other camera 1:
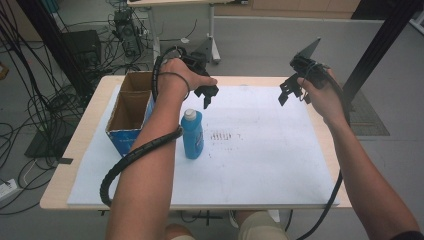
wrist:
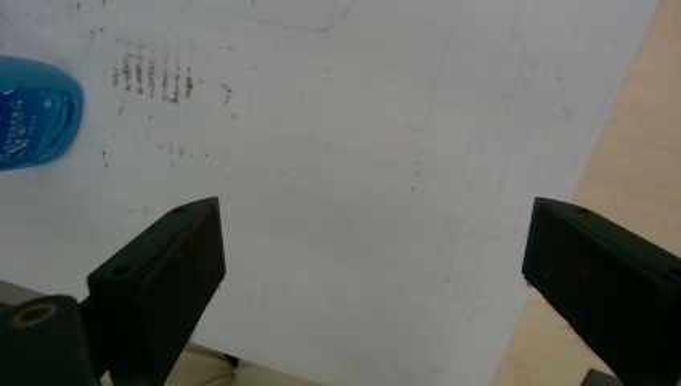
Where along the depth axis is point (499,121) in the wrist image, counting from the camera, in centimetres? 25.6 cm.
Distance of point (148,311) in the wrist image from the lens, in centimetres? 6.1 cm.
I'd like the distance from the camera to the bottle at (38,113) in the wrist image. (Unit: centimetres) 26.9 cm.
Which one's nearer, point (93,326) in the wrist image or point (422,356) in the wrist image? Point (93,326) in the wrist image.
